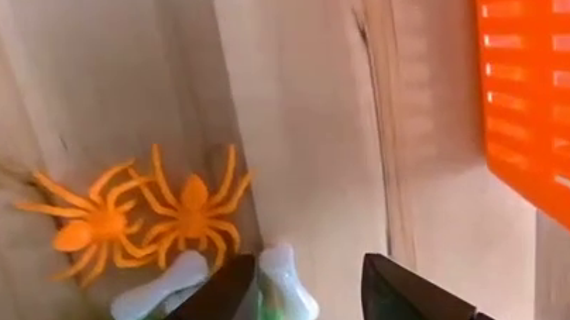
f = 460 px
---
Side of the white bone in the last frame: left.
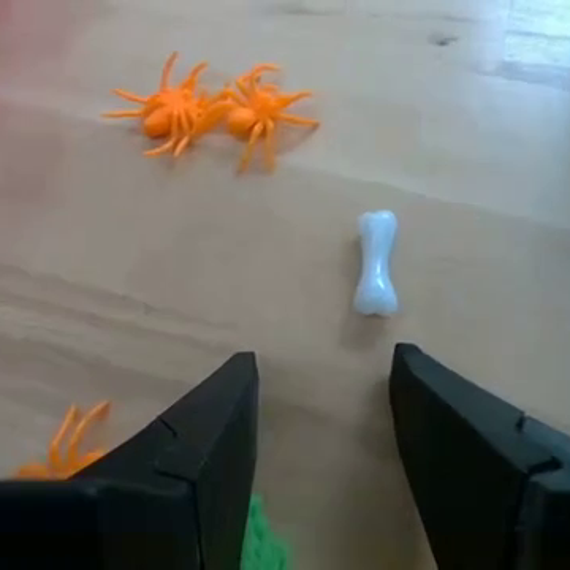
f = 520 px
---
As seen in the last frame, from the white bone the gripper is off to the left.
